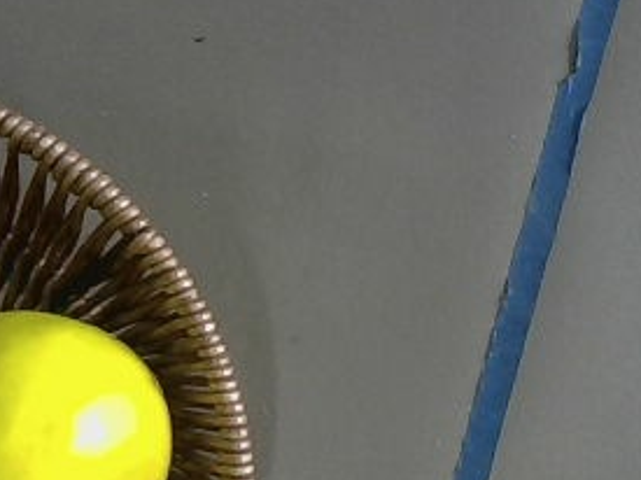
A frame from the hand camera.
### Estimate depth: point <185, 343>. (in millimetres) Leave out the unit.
283

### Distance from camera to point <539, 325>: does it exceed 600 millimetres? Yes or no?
no

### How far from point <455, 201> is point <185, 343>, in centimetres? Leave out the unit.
9.0

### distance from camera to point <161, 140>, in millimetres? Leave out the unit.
316

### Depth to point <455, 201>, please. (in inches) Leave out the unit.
12.4

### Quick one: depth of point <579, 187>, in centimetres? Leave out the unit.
31.3

